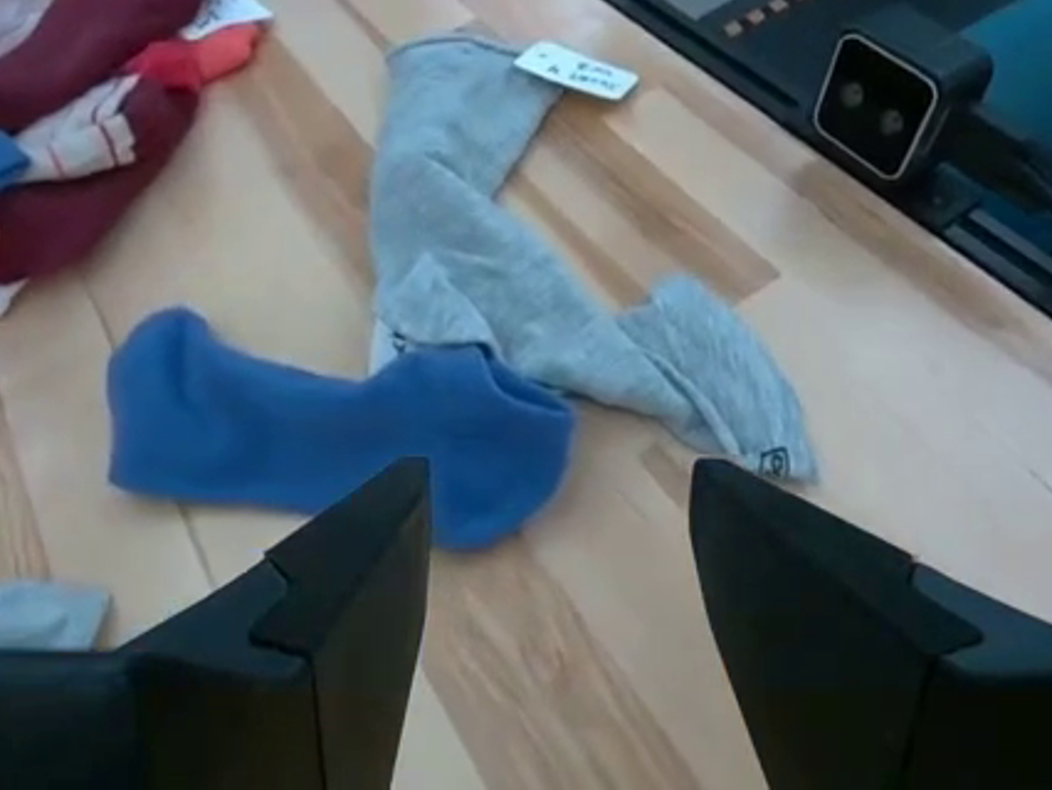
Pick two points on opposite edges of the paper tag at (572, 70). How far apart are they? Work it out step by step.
Physical span ≈ 5.3 cm
Opposite edges: (523, 51), (631, 93)
Span in pixels = sqrt((631 - 523)^2 + (93 - 51)^2) = 116 px
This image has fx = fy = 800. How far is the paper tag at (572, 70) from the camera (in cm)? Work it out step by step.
Distance = focal length * physical span / span in pixels = 800 * 5.3 / 116 = 36.6 cm
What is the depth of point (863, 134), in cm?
29.1
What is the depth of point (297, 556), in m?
0.073
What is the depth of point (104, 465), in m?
0.279
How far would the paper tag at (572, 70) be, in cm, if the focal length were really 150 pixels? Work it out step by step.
Distance = focal length * physical span / span in pixels = 150 * 5.3 / 116 = 6.9 cm
